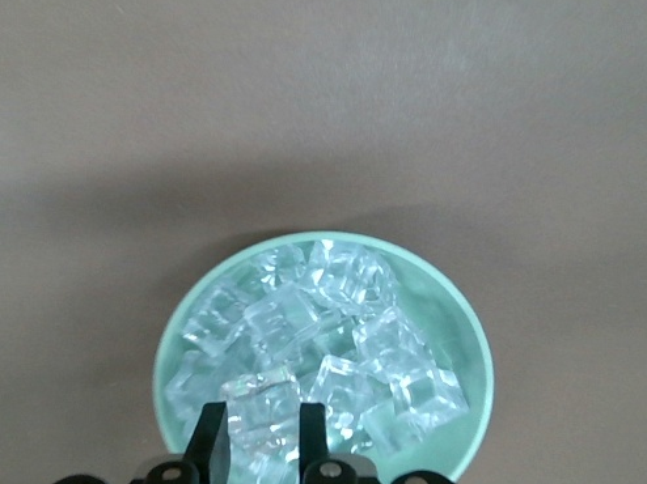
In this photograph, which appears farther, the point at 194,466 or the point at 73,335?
the point at 73,335

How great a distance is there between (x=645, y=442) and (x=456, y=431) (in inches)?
5.10

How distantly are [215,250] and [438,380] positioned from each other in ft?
0.383

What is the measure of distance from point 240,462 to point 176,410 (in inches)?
1.52

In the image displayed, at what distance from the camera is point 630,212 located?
24.4cm

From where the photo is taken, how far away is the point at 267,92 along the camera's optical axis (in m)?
0.225

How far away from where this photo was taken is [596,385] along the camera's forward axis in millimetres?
263

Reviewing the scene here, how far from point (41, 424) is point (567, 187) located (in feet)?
0.950

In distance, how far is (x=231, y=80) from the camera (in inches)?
8.80

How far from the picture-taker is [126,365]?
0.252 meters

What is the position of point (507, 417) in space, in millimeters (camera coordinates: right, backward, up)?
(95, -266, -92)

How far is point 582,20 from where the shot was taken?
0.734 ft

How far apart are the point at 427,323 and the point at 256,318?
72 millimetres

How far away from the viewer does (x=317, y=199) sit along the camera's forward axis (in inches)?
9.32

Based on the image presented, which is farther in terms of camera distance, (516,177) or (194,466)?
(516,177)

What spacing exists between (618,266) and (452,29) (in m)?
0.137

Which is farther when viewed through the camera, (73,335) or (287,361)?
(73,335)

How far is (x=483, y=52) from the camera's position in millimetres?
225

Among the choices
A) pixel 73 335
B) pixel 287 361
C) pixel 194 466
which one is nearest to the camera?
pixel 194 466

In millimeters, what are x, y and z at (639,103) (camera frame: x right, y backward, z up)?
(141, -233, 62)

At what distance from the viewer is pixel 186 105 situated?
0.738 feet

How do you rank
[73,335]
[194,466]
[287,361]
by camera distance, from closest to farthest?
[194,466], [287,361], [73,335]

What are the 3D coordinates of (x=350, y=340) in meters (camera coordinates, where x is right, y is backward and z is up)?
(0.011, -0.220, -0.043)
